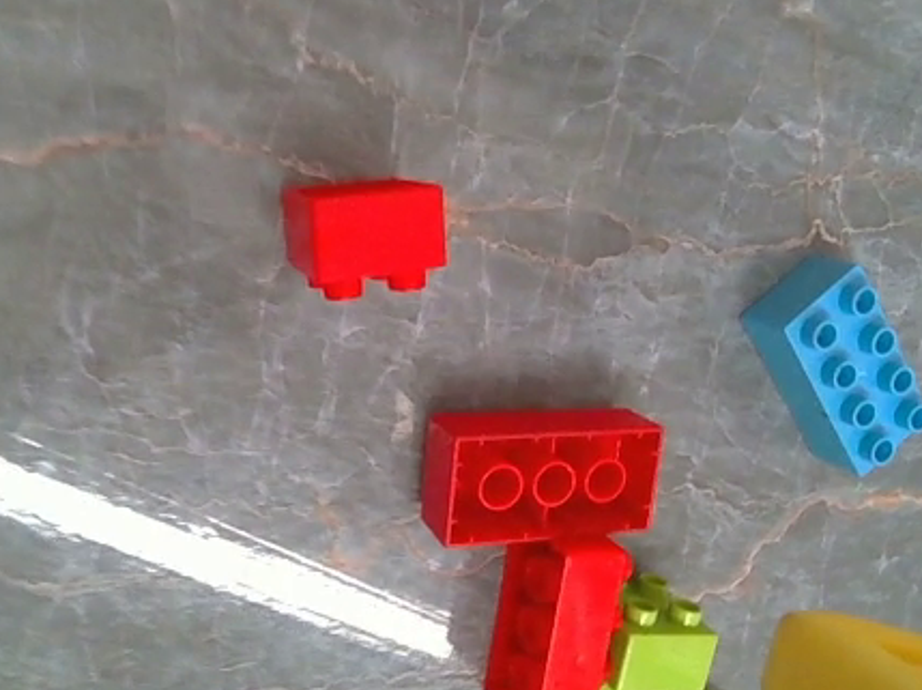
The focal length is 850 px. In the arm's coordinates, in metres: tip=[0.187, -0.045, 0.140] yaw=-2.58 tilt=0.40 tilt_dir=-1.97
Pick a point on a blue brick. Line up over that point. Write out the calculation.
Blue brick: pixel (822, 334)
Where the gripper would land: (200, 363)
Gap right in the image: about 0.181 m
Gap up in the image: about -0.004 m
Image right, in the arm's axes = (cos(yaw), sin(yaw)) = (cos(-2.58), sin(-2.58)) = (-0.846, -0.533)
Image up, in the arm's axes = (-sin(yaw), cos(yaw)) = (0.533, -0.846)
Move = gap right * image right + gap up * image up = 0.181 * (-0.846, -0.533) + (-0.004) * (0.533, -0.846) = (-0.155, -0.093) m
New position = tip + move = (0.187, -0.045) + (-0.155, -0.093) = (0.032, -0.138) m
Length of the move = sqrt((-0.155)^2 + (-0.093)^2) = 0.181 m
Lined up to begin with (within 0.02 m)? 0.181 >= 0.02, so no
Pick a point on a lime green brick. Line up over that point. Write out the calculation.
Lime green brick: pixel (663, 645)
Where the gripper would land: (200, 363)
Gap right in the image: about 0.123 m
Gap up in the image: about -0.088 m
Image right, in the arm's axes = (cos(yaw), sin(yaw)) = (cos(-2.58), sin(-2.58)) = (-0.846, -0.533)
Image up, in the arm's axes = (-sin(yaw), cos(yaw)) = (0.533, -0.846)
Move = gap right * image right + gap up * image up = 0.123 * (-0.846, -0.533) + (-0.088) * (0.533, -0.846) = (-0.151, 0.009) m
New position = tip + move = (0.187, -0.045) + (-0.151, 0.009) = (0.036, -0.036) m
Length of the move = sqrt((-0.151)^2 + 0.009^2) = 0.151 m
Lined up to begin with (within 0.02 m)? 0.151 >= 0.02, so no
